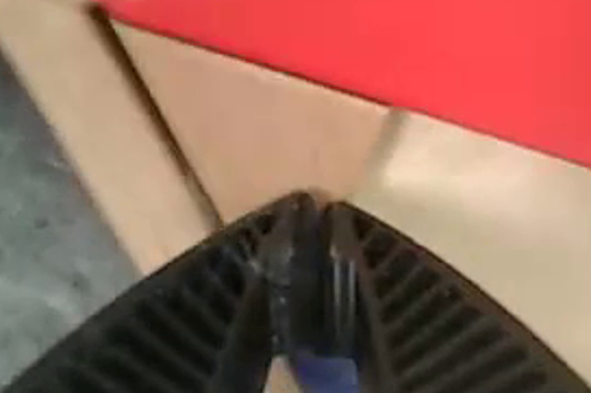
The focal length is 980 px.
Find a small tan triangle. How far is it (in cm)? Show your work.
Location: (263, 135)
Opposite edges: (209, 197), (251, 67)
Size in the image = sqrt((251 - 209)**2 + (197 - 67)**2) = 137 px
Physical size ~ 1.8 cm
Depth = focal length * physical size / size in the image = 980 * 1.8 / 137 = 12.9 cm
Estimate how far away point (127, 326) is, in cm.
9.8
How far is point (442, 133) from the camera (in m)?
0.13
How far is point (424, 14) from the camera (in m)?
0.12
